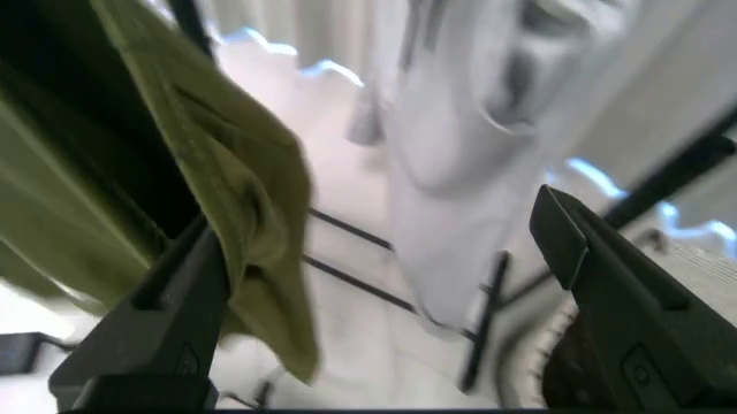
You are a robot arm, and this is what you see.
Question: Tell me by how much the spot at pixel [313, 55] is farther from the camera than the spot at pixel [671, 163]. (Unit: inches) Number only.
Answer: 39.1

Question: Let me know the depth of the spot at pixel [506, 52]. (Unit: inches) Number only.
Answer: 10.8

Question: What's the camera depth reading for the spot at pixel [443, 169], in inches? Number only.
Answer: 18.0

Question: I want to know how far the spot at pixel [240, 53] is from the camera. (Unit: inches) Number only.
Answer: 60.5

